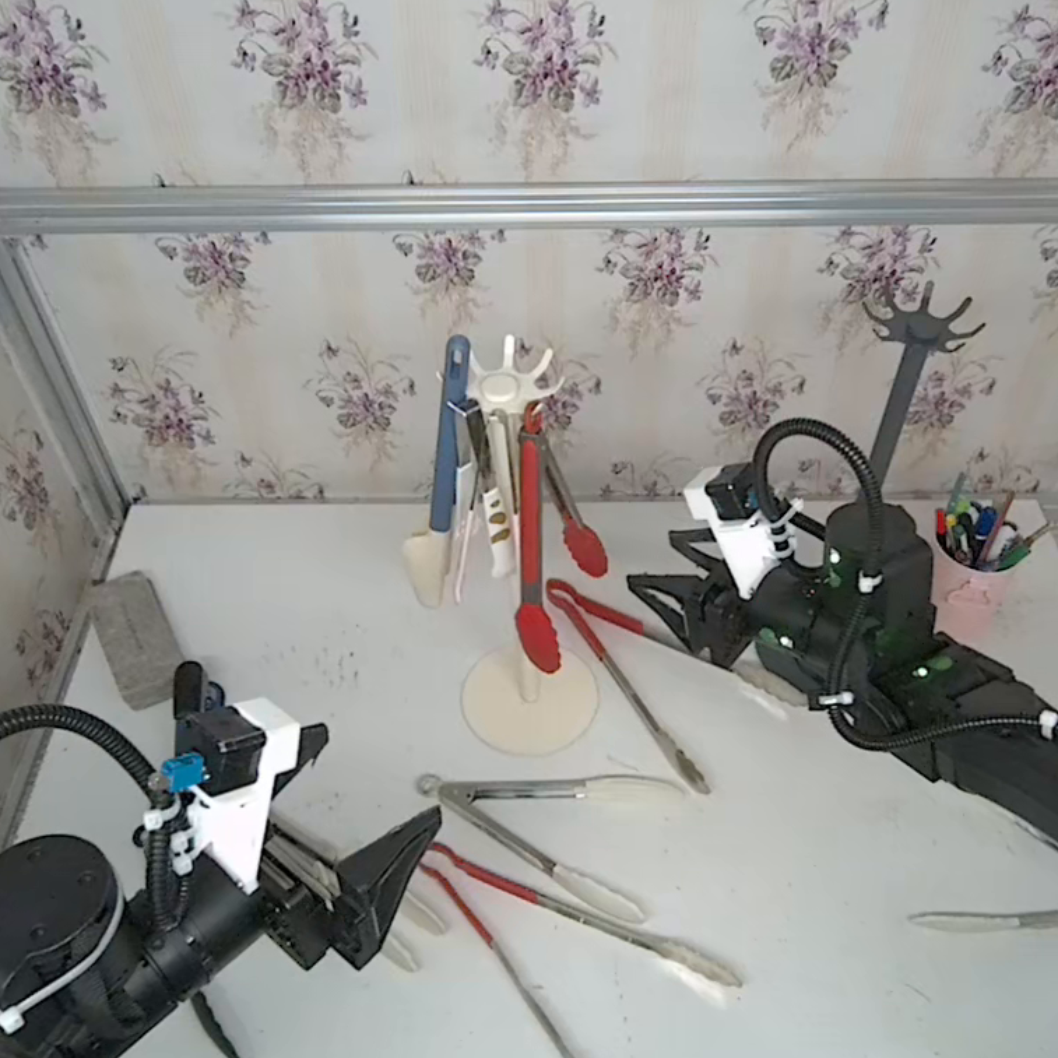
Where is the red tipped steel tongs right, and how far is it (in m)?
(538, 468), 0.764 m
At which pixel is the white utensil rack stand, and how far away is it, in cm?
(549, 712), 104.3 cm
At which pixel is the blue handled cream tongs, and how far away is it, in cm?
(425, 555), 86.7 cm
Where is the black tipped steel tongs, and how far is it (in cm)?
(204, 1008), 82.6 cm
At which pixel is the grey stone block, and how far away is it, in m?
(143, 651), 1.051 m
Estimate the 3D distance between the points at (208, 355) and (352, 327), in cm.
16.3
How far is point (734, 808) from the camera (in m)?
0.978
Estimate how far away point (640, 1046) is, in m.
0.834
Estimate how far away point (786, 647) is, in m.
0.728
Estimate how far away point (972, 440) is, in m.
1.226
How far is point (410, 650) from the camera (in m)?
1.092
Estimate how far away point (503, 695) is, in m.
1.051
